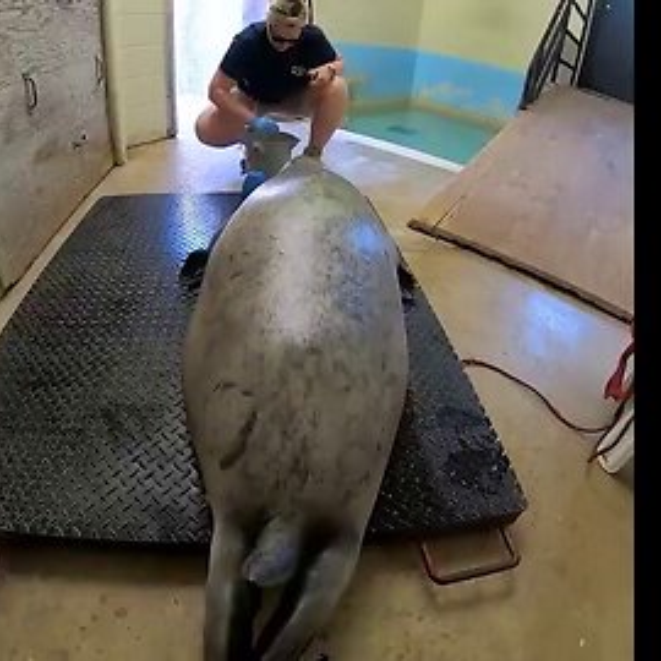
(1) Range to the man's black t-shirt? I need it in feet. Use a full sentence.
Solution: From the lens, the man's black t-shirt is about 15.0 ft away.
